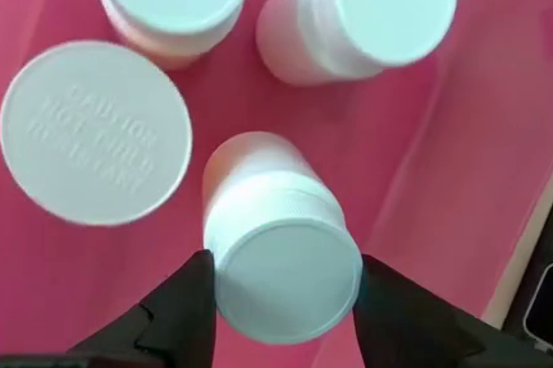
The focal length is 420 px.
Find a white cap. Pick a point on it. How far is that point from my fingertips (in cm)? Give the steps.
Where the fingertips would meet: pixel (291, 276), depth ~ 11.0 cm
White cap: pixel (94, 118), depth ~ 10.3 cm
Forward = object depth - fingertip depth = 10.3 - 11.0 = -0.7 cm
Right of the fingertips ~ -5.0 cm
Down from the fingertips ~ -4.1 cm
Distance = sqrt(forward**2 + right**2 + down**2) = sqrt((-0.7)**2 + (-5.0)**2 + (-4.1)**2) = 6.5 cm
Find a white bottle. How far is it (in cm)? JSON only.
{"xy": [350, 22], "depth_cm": 11.0}
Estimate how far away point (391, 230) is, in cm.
21.2
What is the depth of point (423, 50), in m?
0.116
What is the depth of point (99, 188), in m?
0.106
